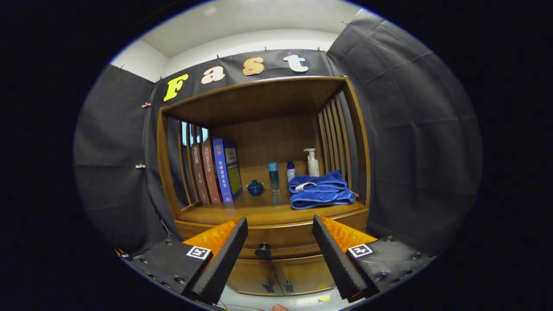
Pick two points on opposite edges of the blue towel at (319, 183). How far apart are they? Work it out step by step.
Actual span: about 16.4 cm
Edges: (288, 187), (344, 180)
Span in pixels = sqrt((344 - 288)^2 + (187 - 180)^2) = 56 px
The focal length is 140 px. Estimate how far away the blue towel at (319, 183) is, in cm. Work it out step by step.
Distance = focal length * actual span / span in pixels = 140 * 16.4 / 56 = 41.0 cm
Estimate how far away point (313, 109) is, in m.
0.558
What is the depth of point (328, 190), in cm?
35.3
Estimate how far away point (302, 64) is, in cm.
100.8
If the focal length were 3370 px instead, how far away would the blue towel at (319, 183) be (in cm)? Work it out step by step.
Distance = focal length * actual span / span in pixels = 3370 * 16.4 / 56 = 986.9 cm
